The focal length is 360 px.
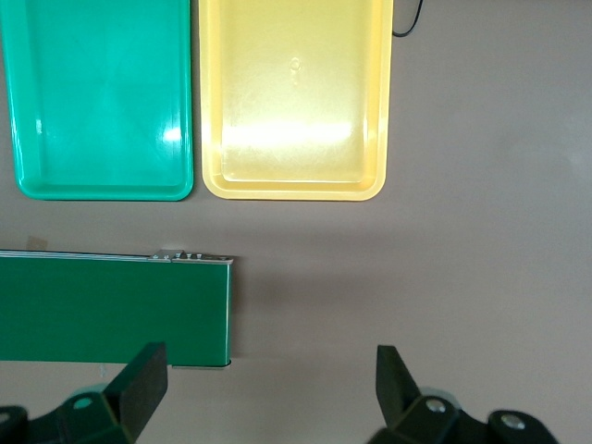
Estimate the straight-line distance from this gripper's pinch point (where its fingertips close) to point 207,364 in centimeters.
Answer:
38.9

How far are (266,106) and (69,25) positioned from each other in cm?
30.0

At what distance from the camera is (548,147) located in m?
0.546

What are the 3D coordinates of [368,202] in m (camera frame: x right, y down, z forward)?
(0.107, -0.033, 0.549)

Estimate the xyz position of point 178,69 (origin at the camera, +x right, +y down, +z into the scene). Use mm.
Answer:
(-174, -222, 514)

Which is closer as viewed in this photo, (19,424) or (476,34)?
(19,424)

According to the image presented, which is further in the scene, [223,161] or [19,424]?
[223,161]

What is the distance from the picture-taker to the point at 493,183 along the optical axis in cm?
55.1

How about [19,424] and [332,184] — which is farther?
[332,184]

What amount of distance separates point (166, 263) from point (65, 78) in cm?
31.0

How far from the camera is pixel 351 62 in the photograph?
1.706 ft

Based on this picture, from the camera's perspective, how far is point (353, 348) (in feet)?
1.903

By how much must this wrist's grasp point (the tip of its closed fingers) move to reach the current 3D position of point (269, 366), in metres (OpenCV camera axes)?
(-0.036, 0.173, 0.416)

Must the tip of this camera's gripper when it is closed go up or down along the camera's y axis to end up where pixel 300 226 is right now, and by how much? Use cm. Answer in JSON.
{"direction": "up", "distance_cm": 5.6}

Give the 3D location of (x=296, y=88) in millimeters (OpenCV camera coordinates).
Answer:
(-3, -198, 523)

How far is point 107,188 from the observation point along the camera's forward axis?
20.86 inches

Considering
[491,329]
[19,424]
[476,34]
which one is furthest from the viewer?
[491,329]

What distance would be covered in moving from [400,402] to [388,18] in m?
0.512

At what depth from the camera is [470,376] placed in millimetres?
593

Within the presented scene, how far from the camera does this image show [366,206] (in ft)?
1.803

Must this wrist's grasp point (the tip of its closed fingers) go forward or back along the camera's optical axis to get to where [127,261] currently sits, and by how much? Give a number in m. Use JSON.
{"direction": "forward", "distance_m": 0.318}

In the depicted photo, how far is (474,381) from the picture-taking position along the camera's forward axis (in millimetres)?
594

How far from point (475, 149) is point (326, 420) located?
0.499 meters

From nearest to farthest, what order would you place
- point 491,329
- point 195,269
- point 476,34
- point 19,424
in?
point 19,424 < point 195,269 < point 476,34 < point 491,329

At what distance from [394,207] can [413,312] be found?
173 mm

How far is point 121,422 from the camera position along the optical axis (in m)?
0.113

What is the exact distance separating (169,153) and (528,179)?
0.551 metres
